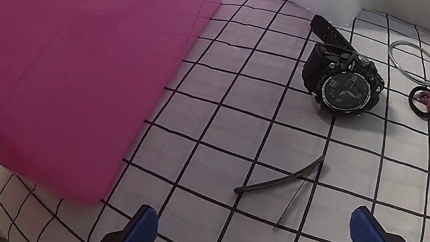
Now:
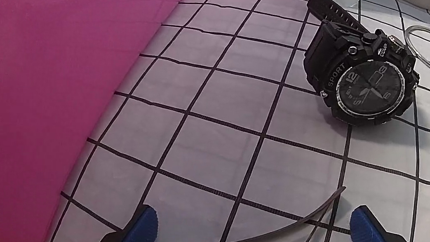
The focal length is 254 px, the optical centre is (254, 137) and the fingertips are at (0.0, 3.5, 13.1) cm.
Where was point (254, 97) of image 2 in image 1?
[267, 95]
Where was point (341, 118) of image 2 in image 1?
[326, 111]
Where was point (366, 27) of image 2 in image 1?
[353, 45]
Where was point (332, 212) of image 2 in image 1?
[317, 173]
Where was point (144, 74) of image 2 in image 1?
[186, 75]
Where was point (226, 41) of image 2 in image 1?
[247, 53]
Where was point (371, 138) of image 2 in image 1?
[348, 126]
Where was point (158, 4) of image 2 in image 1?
[193, 19]
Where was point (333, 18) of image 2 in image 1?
[329, 37]
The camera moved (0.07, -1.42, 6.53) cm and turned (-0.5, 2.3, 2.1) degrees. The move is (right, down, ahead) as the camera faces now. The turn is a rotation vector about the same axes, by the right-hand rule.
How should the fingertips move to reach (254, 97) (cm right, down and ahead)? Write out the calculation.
In image 1: (267, 95)
Lens distortion: small
Without the rotation = (267, 95) rotated by (0.5, -2.3, -2.1) degrees = (255, 93)
Parallax in y = 93 - 97 = -4 px, too small to triangulate
Estimated depth ≈ 15.4 cm
Right of the camera = (x - centre x) · depth / focal length = (254 - 254) · 15.4 / 254 = 0.0 cm
Down from the camera = (y - centre y) · depth / focal length = (97 - 137) · 15.4 / 254 = -2.4 cm
Offset = (right, down, depth) - fingertips = (0.0, -2.4, 15.4) - (0.0, 3.5, 13.1) = (0.0, -5.9, 2.3) cm
Between the fingers? no
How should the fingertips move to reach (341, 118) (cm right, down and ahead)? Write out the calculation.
In image 1: (326, 111)
Lens distortion: small
Without the rotation = (326, 111) rotated by (0.5, -2.3, -2.1) degrees = (314, 107)
Parallax in x = 314 - 341 = -27 px
Pixels from centre = 314 - 254 = 60 px
Depth = (focal length · move right - pixels from centre · move ahead) / parallax = (254 · 0.07 - 60 · 6.53) / (-27) = (17.78 - 391.8) / (-27) = -374.02 / (-27) = 13.9 cm
Right of the camera ≈ 4.9 cm
Down from the camera ≈ -1.1 cm
Offset = (right, down, depth) - fingertips = (4.9, -1.1, 13.9) - (0.0, 3.5, 13.1) = (4.9, -4.6, 0.8) cm
Between the fingers? no
